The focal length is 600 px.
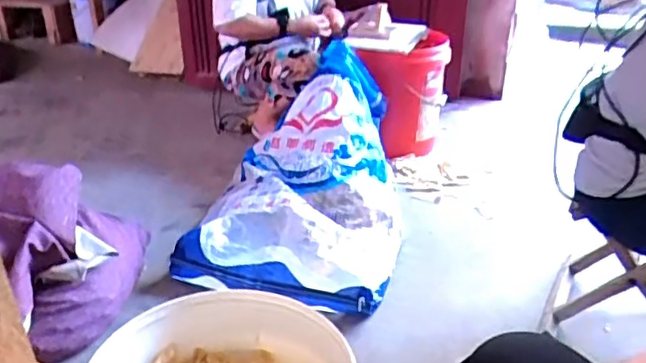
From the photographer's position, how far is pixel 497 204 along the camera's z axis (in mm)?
1715

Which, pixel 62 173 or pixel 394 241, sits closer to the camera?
pixel 62 173

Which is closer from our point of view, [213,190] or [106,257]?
[106,257]

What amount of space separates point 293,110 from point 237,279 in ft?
1.918

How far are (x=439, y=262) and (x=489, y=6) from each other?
1.559 m

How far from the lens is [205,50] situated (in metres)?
2.393

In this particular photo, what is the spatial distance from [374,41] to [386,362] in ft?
3.541

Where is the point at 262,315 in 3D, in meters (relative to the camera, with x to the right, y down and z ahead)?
(-0.077, 0.170, 0.754)

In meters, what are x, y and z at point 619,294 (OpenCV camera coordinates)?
(0.584, 0.223, 1.190)

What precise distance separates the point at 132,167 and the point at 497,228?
3.707 ft

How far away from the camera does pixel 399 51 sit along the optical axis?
1.874 m

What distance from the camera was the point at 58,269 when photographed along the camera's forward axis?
105.2cm

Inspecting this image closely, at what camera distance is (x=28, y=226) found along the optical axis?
106.1 cm

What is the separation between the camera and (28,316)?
102.0cm

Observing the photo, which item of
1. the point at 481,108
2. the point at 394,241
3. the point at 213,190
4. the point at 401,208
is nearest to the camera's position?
the point at 394,241

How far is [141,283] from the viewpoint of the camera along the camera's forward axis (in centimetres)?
135.7

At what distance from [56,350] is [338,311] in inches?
21.65

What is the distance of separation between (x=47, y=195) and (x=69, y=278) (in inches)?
6.70

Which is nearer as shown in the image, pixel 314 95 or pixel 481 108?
pixel 314 95

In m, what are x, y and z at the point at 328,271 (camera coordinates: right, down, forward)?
(0.012, 0.192, 1.267)

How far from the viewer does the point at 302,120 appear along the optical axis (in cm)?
165.5

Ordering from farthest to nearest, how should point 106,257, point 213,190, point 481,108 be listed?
point 481,108
point 213,190
point 106,257

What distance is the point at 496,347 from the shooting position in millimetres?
543
